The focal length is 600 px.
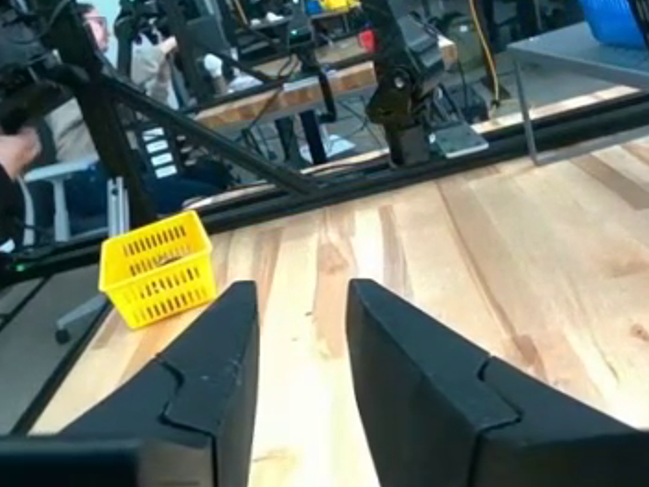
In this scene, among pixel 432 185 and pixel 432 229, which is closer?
pixel 432 229

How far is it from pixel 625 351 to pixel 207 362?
376mm

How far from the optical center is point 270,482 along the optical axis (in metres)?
0.362

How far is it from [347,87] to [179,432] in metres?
1.656

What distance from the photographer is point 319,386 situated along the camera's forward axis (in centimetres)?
43.2

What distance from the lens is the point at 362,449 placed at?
368mm

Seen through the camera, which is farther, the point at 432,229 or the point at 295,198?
the point at 295,198

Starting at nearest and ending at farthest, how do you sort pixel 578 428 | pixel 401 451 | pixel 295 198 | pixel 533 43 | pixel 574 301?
pixel 578 428
pixel 401 451
pixel 574 301
pixel 533 43
pixel 295 198

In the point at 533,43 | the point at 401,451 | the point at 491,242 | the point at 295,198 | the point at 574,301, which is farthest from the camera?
the point at 295,198

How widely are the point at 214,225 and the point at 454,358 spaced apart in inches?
28.36

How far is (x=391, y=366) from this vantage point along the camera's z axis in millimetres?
84

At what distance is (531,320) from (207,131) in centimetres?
44.6

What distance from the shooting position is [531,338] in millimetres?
422

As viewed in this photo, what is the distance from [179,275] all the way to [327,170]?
0.324 metres

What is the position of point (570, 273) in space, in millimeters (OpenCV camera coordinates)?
(185, 22, 479)

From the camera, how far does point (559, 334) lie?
0.419m

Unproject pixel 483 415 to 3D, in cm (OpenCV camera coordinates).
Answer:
(1.6, 1.7, 6.4)

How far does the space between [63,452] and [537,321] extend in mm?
436

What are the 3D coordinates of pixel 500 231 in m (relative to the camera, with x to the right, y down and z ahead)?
(0.160, -0.012, 0.572)

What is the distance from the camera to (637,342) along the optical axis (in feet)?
1.290

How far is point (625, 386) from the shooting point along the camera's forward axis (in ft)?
1.192

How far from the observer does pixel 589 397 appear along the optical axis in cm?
36.2
